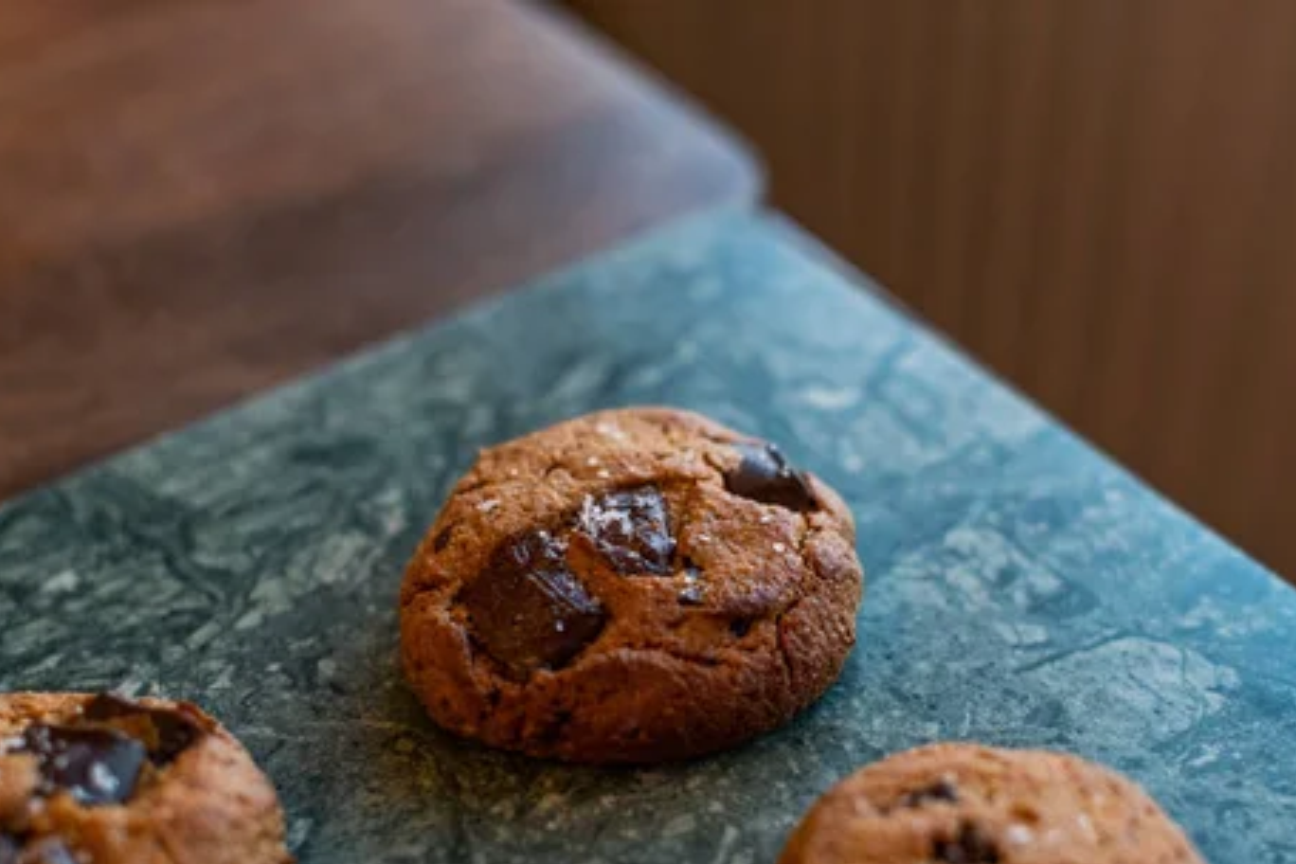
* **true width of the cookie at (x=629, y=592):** 7.1 centimetres
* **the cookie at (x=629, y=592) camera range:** 40.5 centimetres
